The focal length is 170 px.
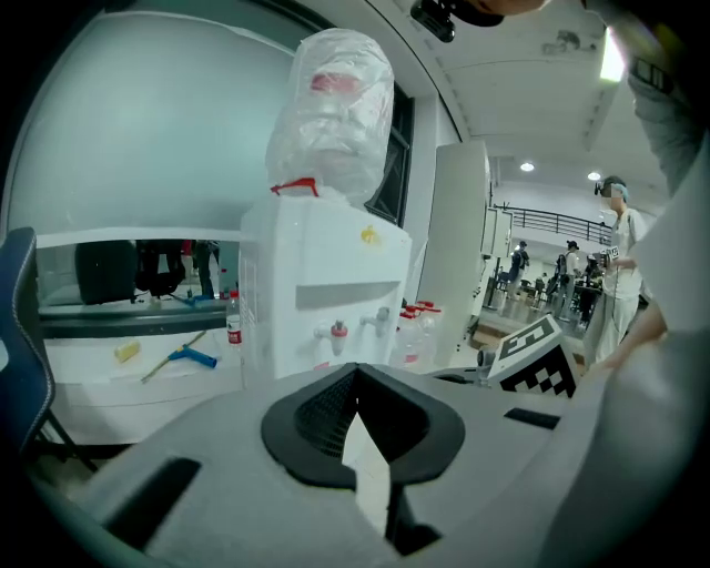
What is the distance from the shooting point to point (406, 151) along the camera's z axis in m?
1.31

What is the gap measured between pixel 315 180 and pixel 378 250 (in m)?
0.16

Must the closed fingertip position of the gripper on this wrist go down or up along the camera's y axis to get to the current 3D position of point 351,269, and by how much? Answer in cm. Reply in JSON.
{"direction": "up", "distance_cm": 7.3}

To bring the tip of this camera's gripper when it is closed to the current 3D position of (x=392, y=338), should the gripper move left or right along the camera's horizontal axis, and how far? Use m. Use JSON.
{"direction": "right", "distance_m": 0.083}

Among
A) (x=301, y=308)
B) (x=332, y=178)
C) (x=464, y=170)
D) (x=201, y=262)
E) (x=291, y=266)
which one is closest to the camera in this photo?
(x=291, y=266)

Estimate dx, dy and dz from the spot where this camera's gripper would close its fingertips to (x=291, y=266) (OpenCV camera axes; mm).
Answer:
(-79, -71, 68)

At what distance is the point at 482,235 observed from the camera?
1.02m

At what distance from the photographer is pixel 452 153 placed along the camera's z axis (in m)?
1.08

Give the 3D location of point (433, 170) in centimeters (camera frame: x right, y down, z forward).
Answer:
(67.3, -97.6, 121.5)

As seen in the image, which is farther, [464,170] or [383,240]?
[464,170]

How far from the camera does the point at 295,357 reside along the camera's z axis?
0.25 meters

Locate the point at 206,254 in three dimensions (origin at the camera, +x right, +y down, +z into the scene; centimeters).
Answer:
(-84.8, -16.1, 76.5)

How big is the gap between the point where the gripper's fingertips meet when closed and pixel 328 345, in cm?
20.2

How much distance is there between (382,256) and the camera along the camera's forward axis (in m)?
0.28

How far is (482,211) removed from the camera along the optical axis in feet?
3.27

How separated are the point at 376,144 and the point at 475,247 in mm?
1136

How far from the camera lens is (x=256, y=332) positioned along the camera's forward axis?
234 mm

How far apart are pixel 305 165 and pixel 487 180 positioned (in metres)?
1.56

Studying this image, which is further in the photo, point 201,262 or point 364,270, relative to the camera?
point 201,262

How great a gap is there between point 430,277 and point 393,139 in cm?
126.3

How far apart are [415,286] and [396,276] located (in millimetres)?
1141

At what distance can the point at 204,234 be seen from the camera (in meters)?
0.57

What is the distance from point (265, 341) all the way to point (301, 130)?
331 millimetres

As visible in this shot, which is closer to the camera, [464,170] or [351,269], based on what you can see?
[351,269]

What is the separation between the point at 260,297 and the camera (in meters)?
0.20

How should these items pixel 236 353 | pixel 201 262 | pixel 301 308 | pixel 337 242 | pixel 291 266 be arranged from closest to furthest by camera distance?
pixel 291 266 → pixel 337 242 → pixel 301 308 → pixel 236 353 → pixel 201 262

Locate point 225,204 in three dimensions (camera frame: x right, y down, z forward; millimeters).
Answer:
(-591, -356, 610)
